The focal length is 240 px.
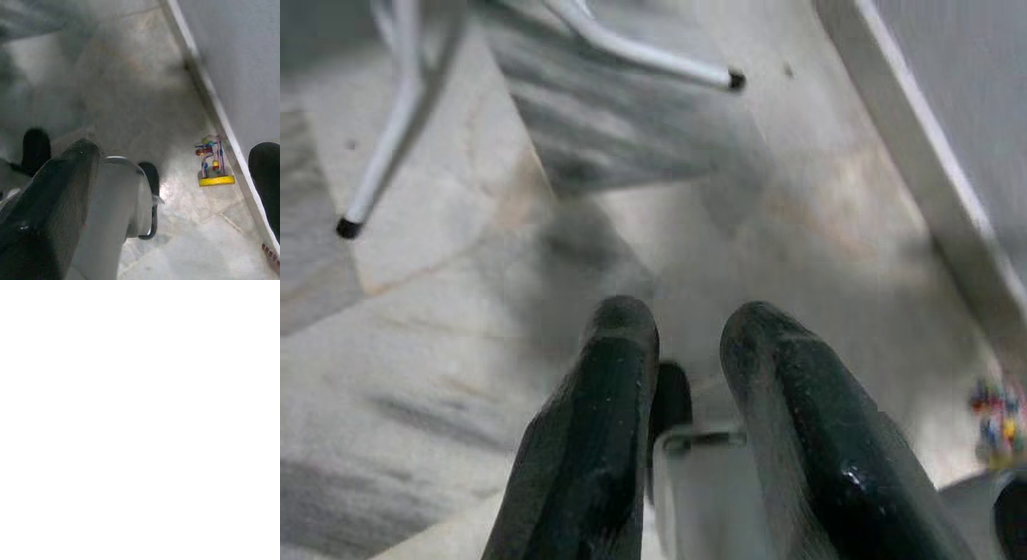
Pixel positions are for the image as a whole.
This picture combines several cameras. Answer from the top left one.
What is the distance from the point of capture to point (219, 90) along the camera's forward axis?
50.0cm

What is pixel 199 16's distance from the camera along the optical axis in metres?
0.436

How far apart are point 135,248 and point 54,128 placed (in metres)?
0.386

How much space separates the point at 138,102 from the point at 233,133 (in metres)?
0.255

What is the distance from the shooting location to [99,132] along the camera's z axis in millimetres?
642

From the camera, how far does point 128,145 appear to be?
63.8cm

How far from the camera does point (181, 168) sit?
2.062ft

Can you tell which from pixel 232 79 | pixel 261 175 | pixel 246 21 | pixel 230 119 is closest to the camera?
pixel 261 175

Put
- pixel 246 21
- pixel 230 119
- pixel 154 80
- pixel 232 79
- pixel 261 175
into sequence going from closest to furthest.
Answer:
pixel 261 175, pixel 246 21, pixel 232 79, pixel 230 119, pixel 154 80

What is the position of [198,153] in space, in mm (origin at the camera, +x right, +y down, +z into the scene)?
(153, 36, 620)

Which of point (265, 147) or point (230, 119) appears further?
point (230, 119)

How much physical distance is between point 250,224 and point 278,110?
416 mm

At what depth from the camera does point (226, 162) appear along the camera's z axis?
0.604 metres

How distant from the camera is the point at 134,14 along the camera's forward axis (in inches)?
24.93

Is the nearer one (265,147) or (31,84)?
(265,147)

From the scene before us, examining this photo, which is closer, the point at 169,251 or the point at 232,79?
the point at 232,79

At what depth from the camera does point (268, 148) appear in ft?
0.295

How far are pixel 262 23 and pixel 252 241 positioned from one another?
0.556 metres

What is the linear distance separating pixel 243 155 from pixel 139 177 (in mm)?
313

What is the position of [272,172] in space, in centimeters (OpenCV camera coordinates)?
(4.7, 1.1, 8.2)

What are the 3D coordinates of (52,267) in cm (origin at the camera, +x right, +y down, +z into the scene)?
(-2.3, 3.3, 6.4)

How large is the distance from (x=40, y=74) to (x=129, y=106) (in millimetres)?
249

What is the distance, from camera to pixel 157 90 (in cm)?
63.0
